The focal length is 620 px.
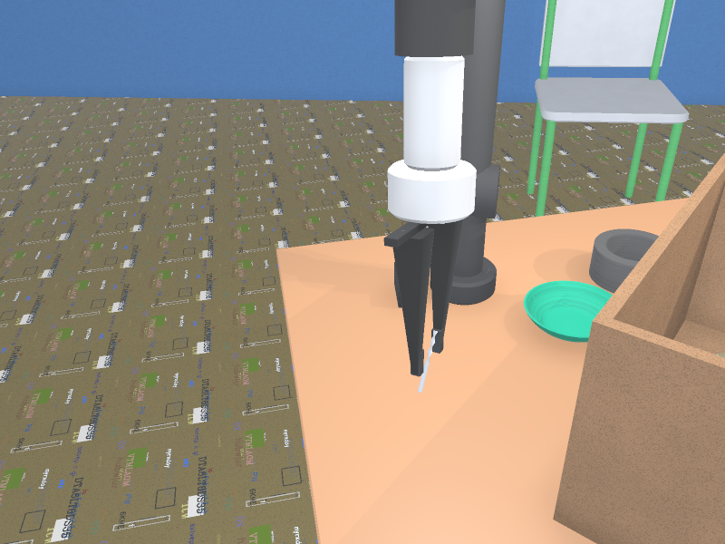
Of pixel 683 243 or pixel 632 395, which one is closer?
pixel 632 395

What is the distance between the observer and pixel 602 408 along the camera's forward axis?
1.532ft

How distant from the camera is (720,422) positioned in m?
0.411

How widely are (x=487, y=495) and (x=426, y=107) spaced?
36.6 cm

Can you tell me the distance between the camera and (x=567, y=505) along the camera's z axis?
1.758 ft

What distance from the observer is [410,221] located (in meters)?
0.438

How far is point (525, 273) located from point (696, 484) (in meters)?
0.479

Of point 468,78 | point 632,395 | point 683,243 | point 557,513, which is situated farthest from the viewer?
point 468,78

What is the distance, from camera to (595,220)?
1.026 m

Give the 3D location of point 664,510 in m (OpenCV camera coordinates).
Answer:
(0.229, 0.180, 0.472)

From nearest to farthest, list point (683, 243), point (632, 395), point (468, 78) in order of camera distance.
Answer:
point (632, 395) < point (683, 243) < point (468, 78)

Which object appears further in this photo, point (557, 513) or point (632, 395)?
point (557, 513)

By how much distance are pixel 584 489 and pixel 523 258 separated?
0.467m

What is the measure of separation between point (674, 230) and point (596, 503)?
24.2cm

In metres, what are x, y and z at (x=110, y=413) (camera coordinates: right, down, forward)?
(-0.629, 0.353, 1.551)

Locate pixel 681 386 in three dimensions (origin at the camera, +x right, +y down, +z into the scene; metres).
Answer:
(0.214, 0.077, 0.417)

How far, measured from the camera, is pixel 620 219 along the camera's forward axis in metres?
1.026

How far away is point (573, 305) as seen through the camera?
2.683ft

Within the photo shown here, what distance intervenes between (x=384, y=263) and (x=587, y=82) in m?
1.648

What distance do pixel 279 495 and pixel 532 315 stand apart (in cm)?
78.7

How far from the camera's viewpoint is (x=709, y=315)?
76.6 cm

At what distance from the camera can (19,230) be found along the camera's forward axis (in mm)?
2417

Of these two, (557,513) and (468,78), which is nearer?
(557,513)
